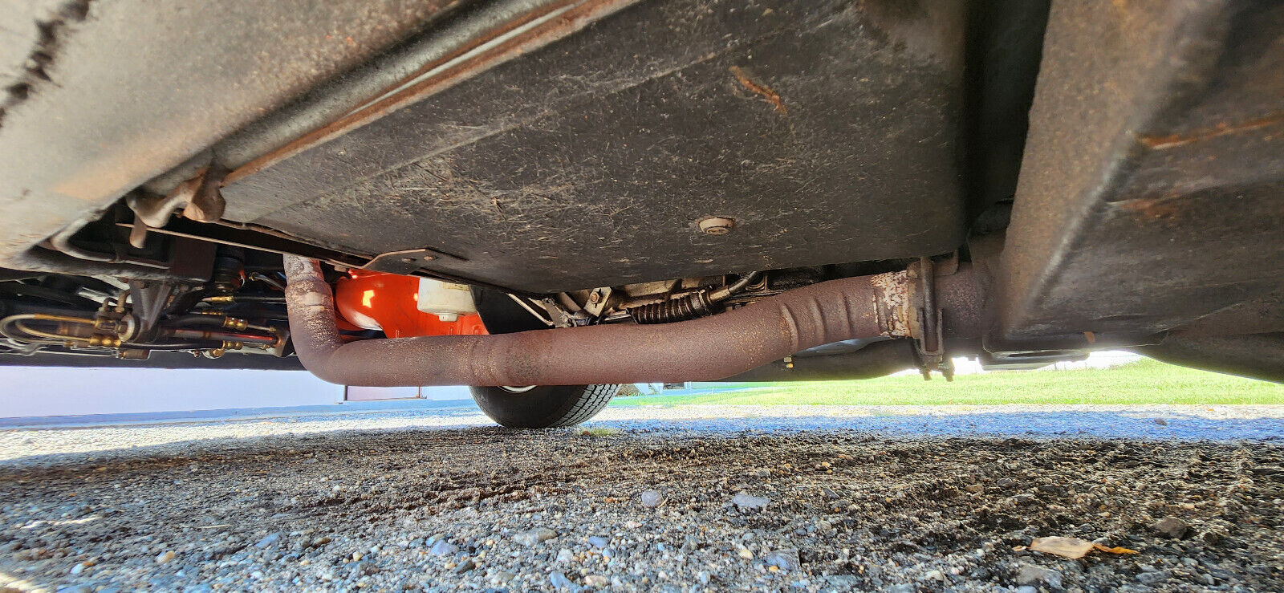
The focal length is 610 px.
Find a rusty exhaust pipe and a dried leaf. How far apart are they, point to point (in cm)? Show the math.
Rusty exhaust pipe: pixel (619, 343), depth ≈ 63.9 cm
Dried leaf: pixel (1072, 547), depth ≈ 38.7 cm
Gap in the image plane ≈ 31.7 cm
Depth gap = 63.9 - 38.7 = 25.2 cm
Straight-line distance = √(gap in the image plane² + depth gap²) = √(31.7² + 25.2²) = 40.5 cm
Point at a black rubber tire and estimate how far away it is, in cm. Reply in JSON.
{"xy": [543, 404], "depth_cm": 110.2}
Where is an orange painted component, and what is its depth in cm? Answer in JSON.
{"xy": [393, 307], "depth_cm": 91.4}
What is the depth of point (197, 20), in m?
0.30
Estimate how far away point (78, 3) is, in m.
0.29
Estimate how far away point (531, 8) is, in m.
0.30
